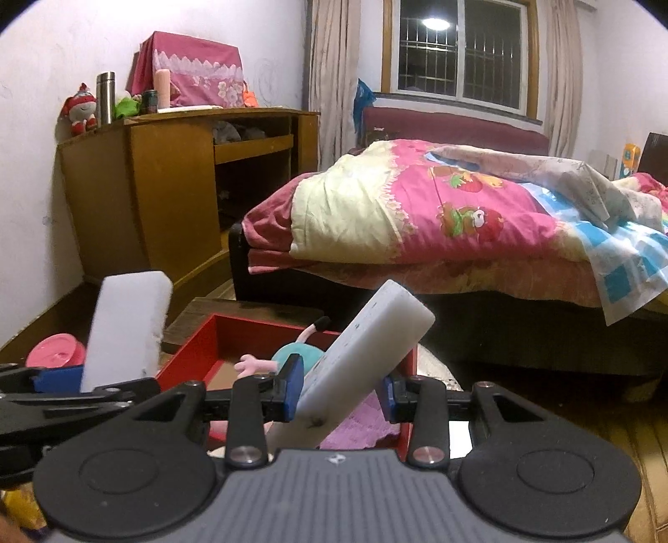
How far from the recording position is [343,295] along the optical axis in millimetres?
544

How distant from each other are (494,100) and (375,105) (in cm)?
118.6

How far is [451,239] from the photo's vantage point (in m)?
0.443

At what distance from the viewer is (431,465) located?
54 mm

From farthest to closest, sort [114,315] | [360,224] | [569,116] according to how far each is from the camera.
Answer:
[569,116]
[360,224]
[114,315]

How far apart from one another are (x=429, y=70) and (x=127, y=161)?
288.4 centimetres

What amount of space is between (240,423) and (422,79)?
10.627ft

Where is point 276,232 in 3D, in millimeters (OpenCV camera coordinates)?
(-108, -101, 535)

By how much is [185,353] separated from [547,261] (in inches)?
22.04

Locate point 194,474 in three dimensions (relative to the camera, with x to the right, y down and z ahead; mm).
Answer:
(-27, 34, 46)

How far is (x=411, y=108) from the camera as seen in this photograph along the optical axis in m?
2.432

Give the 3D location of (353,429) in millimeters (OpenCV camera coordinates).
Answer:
(17, 152, 317)

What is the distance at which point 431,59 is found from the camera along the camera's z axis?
2.295m

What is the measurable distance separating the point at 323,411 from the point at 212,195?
98.8cm

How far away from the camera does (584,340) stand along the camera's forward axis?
46.8 centimetres

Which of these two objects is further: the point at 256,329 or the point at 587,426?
the point at 587,426

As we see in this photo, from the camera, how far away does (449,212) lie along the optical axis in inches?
17.81

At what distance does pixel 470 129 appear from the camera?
7.352 ft

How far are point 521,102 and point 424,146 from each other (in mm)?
2091

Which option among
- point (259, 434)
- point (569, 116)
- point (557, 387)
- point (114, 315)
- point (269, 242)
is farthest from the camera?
point (569, 116)

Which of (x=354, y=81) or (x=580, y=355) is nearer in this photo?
(x=580, y=355)

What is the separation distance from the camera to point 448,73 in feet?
7.605

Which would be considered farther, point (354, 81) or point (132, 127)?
point (354, 81)
